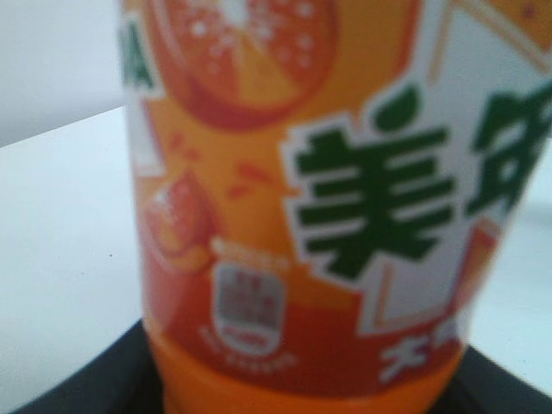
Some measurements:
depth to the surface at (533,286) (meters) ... 0.311
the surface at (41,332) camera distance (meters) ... 0.246
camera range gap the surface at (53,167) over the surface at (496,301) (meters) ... 0.150
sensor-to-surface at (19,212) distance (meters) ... 0.361
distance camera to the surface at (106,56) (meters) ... 0.665
